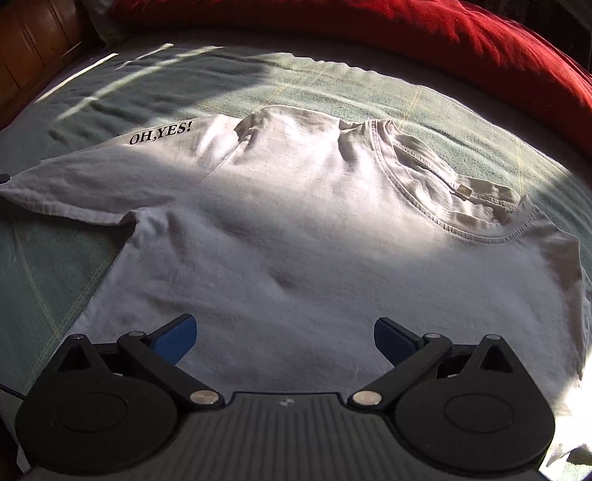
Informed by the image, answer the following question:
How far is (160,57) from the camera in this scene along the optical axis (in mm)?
418

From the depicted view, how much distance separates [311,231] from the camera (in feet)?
0.673

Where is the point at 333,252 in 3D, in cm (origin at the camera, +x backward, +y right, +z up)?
(-19.6, 3.5, 0.1)

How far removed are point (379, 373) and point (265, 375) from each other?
73 mm

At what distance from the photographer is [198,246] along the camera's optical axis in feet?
0.680

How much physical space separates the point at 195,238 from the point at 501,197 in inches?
11.27

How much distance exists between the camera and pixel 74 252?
0.719 feet

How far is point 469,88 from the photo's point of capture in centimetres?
30.7

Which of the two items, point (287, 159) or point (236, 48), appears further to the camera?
point (236, 48)

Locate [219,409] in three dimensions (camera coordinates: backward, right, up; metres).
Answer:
(-0.055, -0.015, -0.036)

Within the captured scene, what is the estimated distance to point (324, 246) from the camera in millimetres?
199

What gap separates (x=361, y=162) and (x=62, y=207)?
33.4 cm

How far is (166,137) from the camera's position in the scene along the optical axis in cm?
28.0

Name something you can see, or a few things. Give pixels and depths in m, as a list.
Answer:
- white T-shirt (296, 241): 0.202 m
- green checked bed (259, 73): 0.338 m
- red pillow (407, 33): 0.305 m

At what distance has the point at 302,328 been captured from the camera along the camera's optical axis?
0.570 feet

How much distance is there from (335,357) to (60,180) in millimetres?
385

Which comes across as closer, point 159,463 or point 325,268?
point 159,463

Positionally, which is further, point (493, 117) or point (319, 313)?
point (493, 117)
